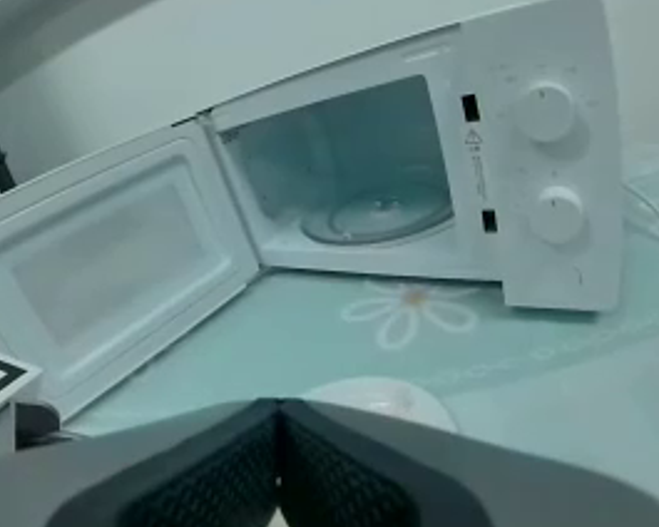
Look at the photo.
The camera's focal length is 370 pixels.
Operator: Which is closer: pixel (304, 384), pixel (478, 140)?
Robot: pixel (478, 140)
Operator: Which is closer: pixel (508, 242), pixel (175, 493)?
Robot: pixel (175, 493)
Operator: Which is closer: pixel (612, 264), pixel (259, 28)?
Robot: pixel (612, 264)
